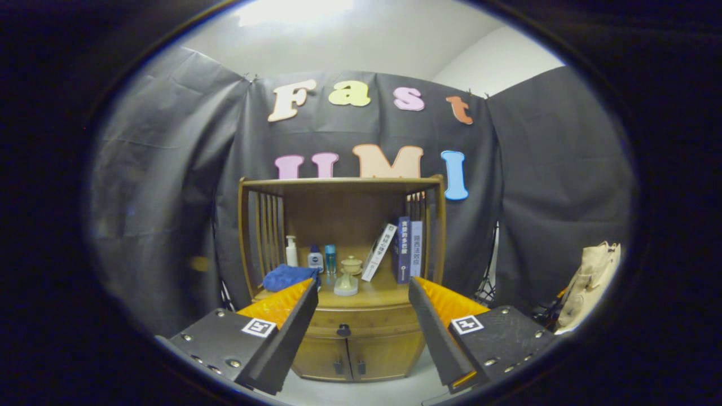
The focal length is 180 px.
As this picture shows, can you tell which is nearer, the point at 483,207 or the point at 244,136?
the point at 244,136

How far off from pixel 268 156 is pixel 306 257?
23.74 inches

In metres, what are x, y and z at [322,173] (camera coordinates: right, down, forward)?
(-0.202, -0.198, 0.838)

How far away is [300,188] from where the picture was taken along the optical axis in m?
0.55

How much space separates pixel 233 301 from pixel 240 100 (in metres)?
1.34

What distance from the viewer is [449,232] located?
2.965 ft

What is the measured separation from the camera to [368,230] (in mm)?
808

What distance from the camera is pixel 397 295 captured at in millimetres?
505

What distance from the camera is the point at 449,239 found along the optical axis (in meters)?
0.90

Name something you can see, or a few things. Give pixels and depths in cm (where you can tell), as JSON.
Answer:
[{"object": "worktop", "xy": [378, 294], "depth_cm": 52.2}, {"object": "wooden cabinet", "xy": [355, 356]}, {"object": "pale ceramic jar", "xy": [350, 274]}, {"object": "folded blue cloth", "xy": [289, 277], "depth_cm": 51.0}]

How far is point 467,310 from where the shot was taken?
8.2cm

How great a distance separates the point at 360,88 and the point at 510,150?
1056 mm

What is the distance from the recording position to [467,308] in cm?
8.5

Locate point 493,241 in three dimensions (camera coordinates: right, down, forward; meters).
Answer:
(0.850, 0.231, 0.991)

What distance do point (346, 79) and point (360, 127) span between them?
0.48 meters

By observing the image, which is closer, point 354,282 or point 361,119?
point 354,282

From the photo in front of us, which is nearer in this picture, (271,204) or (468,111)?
(271,204)

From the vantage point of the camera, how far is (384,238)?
0.63m
